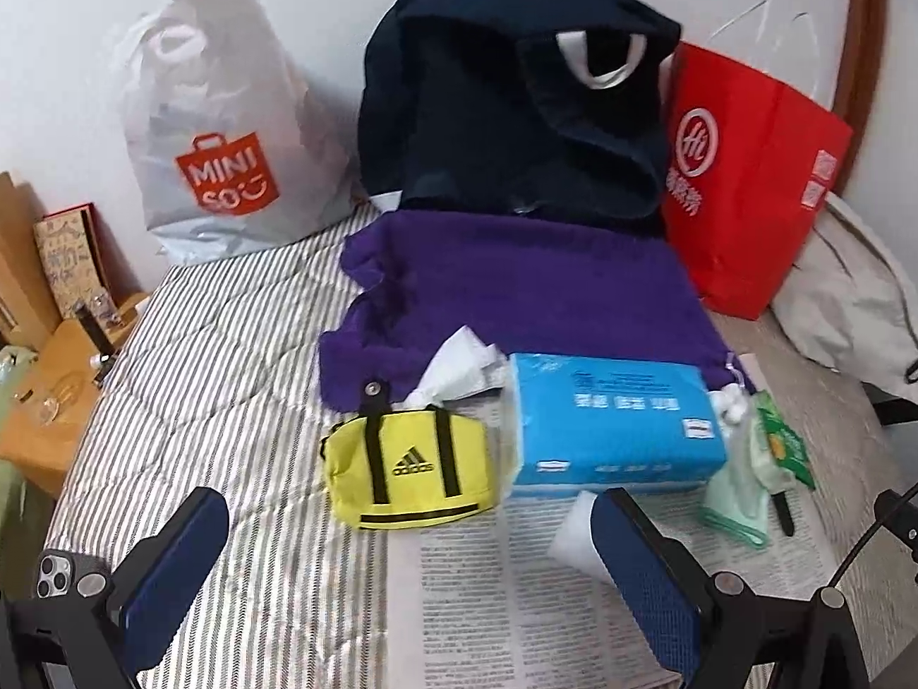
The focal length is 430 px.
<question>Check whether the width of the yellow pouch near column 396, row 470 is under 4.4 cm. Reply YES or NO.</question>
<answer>NO</answer>
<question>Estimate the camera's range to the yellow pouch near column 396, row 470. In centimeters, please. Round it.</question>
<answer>about 28 cm</answer>
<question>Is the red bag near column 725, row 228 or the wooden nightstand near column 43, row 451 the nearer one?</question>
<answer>the red bag</answer>
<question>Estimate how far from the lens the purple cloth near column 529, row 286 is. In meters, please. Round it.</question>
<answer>about 0.42 m</answer>
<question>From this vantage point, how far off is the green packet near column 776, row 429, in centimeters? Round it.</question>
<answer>about 25 cm</answer>
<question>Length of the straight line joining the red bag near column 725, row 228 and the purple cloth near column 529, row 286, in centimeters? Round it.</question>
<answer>about 23 cm</answer>
